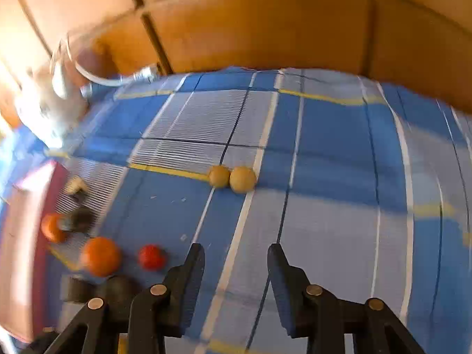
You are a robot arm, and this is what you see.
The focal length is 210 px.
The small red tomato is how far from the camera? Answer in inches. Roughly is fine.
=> Approx. 7 in.
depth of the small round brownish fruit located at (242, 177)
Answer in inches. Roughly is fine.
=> Approx. 8 in.
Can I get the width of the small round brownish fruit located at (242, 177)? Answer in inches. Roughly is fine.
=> Approx. 1 in.
